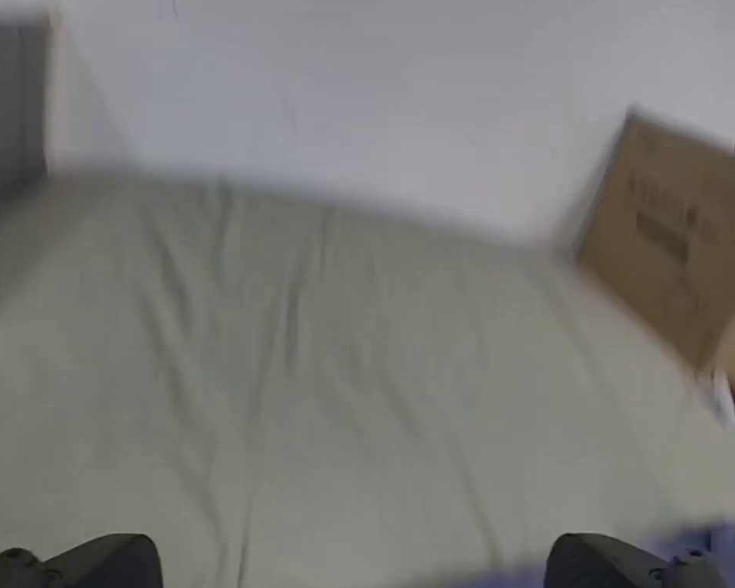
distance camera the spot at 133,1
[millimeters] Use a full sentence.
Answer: The distance from the camera to the spot at 133,1 comes out to 771 millimetres.
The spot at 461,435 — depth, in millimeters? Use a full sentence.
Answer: Along the camera's viewing axis, the spot at 461,435 is 460 millimetres out.
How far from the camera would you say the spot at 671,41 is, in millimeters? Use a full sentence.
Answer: The distance between the lens and the spot at 671,41 is 1017 millimetres.
